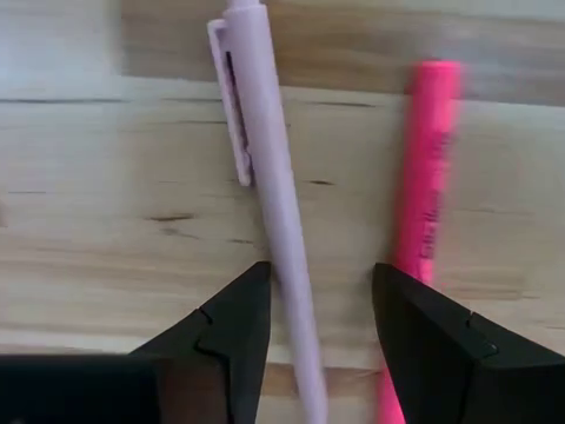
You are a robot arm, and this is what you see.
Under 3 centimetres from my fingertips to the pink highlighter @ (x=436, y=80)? no
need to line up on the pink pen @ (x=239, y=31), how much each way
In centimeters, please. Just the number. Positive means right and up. (-2, 6)
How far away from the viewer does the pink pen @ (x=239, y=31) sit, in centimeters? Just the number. 8
